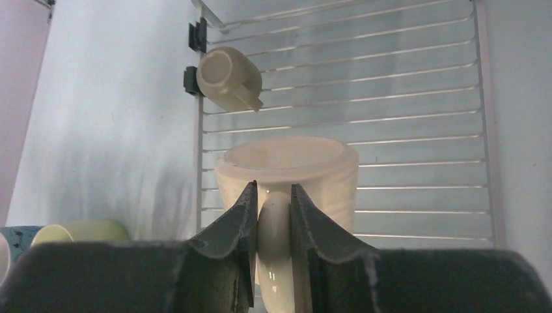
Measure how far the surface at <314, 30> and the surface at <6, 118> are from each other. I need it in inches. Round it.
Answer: 24 in
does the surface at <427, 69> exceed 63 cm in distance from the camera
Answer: No
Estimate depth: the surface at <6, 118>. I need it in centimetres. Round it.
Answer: 55 cm
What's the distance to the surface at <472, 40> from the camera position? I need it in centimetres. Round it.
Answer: 30 cm
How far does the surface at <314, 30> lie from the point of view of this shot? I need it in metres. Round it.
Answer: 0.37 m
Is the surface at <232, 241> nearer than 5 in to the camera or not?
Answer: Yes
